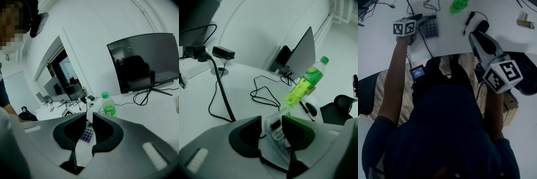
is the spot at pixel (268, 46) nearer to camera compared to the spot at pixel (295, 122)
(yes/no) No
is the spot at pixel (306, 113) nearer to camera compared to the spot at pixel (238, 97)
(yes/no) No
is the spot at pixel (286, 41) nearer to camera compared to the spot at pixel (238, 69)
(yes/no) No
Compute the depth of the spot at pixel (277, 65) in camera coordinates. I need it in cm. Approx. 44.6 centimetres
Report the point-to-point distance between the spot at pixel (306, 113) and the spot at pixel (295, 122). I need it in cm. Approx. 24.8 centimetres
